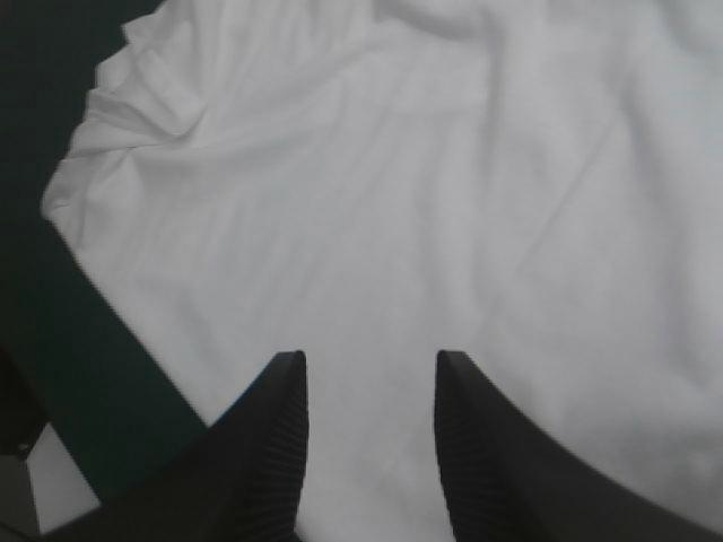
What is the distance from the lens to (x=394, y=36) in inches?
12.67

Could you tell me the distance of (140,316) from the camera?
1.164 feet

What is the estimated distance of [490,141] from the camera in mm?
272

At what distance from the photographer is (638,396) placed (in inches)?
8.26

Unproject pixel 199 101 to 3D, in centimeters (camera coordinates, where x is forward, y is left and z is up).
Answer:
(39.4, 11.3, 10.1)

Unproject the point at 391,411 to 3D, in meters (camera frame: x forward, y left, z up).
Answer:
(0.258, -0.014, -0.077)

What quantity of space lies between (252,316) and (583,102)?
0.659 ft

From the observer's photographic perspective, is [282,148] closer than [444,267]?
No

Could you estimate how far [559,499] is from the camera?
6.7 cm

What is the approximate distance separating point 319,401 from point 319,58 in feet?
0.674

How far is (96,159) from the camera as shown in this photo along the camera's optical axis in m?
0.440

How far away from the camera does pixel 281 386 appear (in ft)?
0.329

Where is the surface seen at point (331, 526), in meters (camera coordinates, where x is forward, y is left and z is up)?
(0.255, 0.013, -0.128)

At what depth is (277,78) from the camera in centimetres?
36.0

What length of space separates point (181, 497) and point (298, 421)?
4.2 cm

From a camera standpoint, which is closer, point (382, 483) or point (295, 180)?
point (382, 483)

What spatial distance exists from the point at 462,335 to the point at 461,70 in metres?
0.138

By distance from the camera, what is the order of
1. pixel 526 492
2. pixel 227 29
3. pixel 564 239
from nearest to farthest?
pixel 526 492 → pixel 564 239 → pixel 227 29

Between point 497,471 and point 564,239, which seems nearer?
point 497,471

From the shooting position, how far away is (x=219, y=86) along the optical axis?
0.388 meters

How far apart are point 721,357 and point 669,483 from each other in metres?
0.048

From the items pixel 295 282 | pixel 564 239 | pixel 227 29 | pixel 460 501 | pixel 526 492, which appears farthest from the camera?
pixel 227 29

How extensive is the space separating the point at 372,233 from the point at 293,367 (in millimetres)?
186
